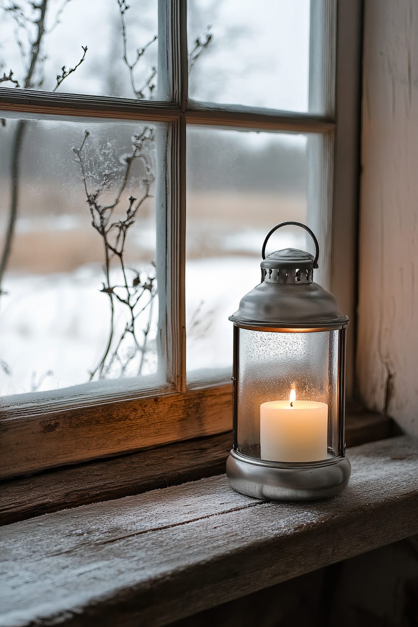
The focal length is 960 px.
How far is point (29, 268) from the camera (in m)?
1.071
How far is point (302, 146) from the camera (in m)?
1.252
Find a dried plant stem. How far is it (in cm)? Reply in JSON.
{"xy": [116, 251], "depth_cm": 112.9}
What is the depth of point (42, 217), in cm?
107.1
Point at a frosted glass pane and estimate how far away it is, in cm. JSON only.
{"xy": [235, 227], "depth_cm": 120.8}
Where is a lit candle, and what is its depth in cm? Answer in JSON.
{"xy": [293, 430], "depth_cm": 105.9}
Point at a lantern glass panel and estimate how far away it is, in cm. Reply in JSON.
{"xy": [283, 376], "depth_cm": 112.0}
